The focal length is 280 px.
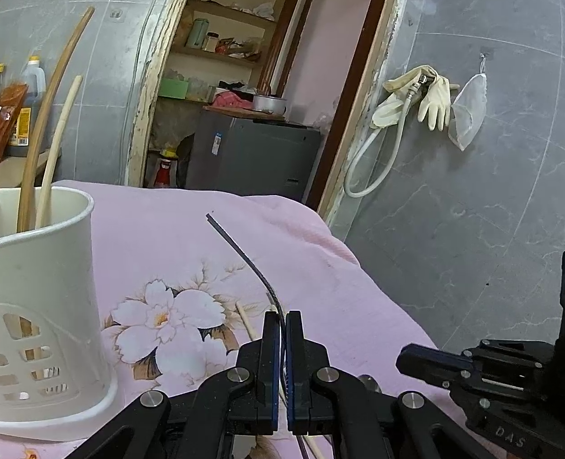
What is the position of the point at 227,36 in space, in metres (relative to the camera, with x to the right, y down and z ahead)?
(-0.403, -1.466, 1.695)

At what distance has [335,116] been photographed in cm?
103.4

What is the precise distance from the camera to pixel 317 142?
1365mm

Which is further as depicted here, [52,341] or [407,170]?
[407,170]

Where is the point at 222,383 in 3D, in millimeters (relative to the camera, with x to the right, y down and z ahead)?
(-18, 45, 72)

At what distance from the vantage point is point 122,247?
0.272 m

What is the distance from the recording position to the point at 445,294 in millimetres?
737

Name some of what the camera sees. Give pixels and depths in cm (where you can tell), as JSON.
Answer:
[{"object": "thin dark curve", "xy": [246, 259], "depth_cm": 32.7}, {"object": "white utensil holder", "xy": [6, 305]}]

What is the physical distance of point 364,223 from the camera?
1076 mm

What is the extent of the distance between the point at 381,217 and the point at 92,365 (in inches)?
40.25

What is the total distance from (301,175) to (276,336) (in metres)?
1.352

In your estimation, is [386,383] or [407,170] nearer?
[386,383]

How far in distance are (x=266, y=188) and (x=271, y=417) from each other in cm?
130.4

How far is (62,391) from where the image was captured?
0.273 ft

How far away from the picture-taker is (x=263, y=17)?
1.643 m

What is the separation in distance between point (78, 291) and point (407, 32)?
4.009 ft

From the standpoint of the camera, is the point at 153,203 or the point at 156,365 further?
the point at 153,203

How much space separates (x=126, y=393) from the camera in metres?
0.136
